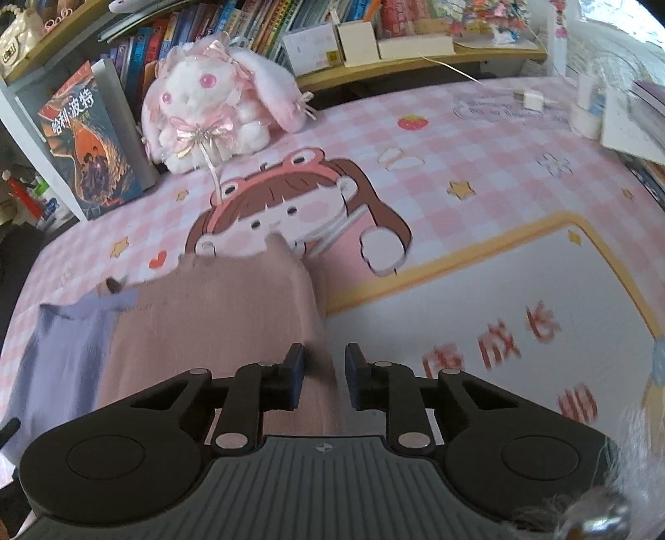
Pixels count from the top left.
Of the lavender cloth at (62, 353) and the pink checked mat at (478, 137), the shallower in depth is the lavender cloth.
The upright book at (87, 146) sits 33.4 cm from the camera.
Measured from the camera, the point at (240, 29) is 35.2 cm away.
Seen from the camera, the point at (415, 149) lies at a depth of 29.5 cm.
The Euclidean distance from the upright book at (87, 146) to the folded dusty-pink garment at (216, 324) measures 38.6 cm.
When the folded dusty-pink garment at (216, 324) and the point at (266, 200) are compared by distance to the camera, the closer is the folded dusty-pink garment at (216, 324).
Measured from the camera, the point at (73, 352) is 22.8 cm away.
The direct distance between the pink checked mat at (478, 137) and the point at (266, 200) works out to 24.1 cm.
